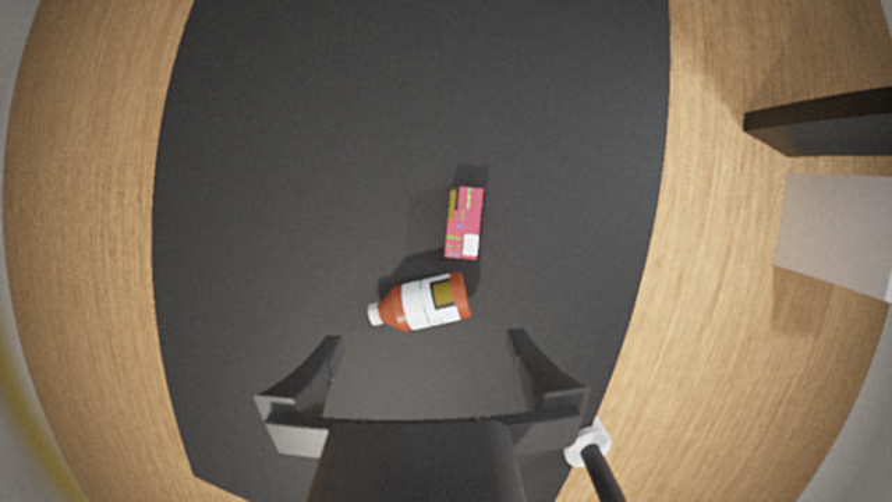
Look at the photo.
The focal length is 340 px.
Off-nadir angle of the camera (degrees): 10
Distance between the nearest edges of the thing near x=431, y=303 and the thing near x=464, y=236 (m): 0.02
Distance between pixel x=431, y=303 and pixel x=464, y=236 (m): 0.10
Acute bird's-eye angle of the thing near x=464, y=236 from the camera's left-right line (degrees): 85
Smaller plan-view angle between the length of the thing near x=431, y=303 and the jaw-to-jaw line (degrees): 12
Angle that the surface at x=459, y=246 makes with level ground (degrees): 0
